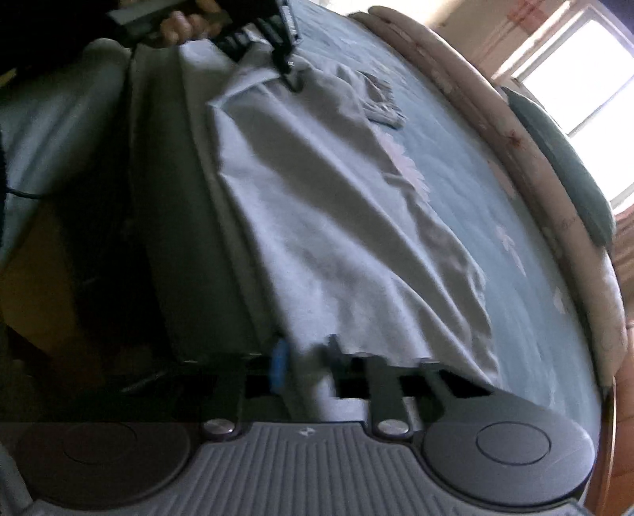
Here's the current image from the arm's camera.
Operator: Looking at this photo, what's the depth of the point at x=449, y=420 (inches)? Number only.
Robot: 2.2
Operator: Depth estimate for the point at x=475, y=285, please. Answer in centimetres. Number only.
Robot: 29.4
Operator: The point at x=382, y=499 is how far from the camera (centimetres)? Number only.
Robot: 3.7
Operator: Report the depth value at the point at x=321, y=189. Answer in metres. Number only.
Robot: 0.226
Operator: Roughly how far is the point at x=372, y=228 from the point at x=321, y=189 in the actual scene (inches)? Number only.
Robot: 2.1
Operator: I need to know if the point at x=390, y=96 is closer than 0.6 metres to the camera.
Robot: yes
